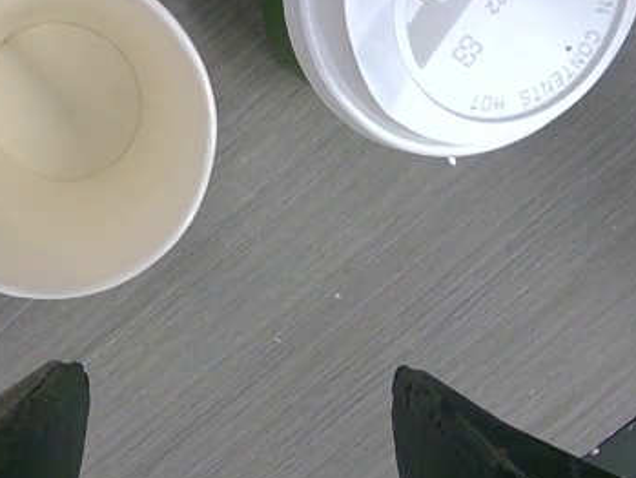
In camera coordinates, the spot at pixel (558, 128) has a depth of 0.346m.
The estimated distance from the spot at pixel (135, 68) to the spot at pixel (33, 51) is 0.039m.
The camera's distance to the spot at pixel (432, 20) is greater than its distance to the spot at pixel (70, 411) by 0.048m.
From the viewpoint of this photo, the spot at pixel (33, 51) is 0.267m away.
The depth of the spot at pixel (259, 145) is 0.308m.
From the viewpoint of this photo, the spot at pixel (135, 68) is 0.272m away.
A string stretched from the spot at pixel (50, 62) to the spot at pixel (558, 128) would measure 0.227m.
